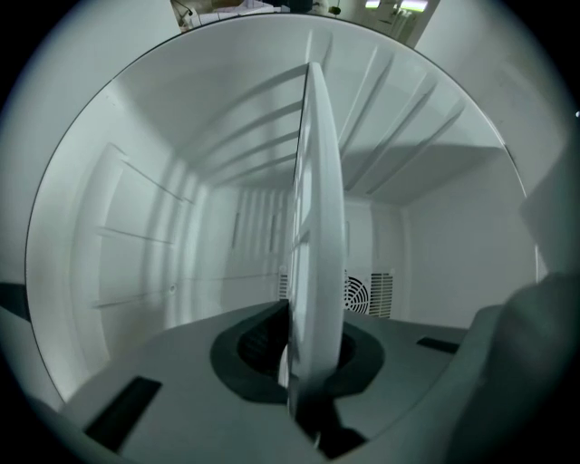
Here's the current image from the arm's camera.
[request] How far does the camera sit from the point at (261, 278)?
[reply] 19.6 centimetres.
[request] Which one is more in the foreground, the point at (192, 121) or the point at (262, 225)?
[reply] Pretty sure it's the point at (192, 121).
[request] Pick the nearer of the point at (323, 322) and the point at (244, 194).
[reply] The point at (323, 322) is nearer the lens.
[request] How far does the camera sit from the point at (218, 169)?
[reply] I'd estimate 16.8 centimetres.
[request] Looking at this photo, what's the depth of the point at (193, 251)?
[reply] Close to 19.0 centimetres.
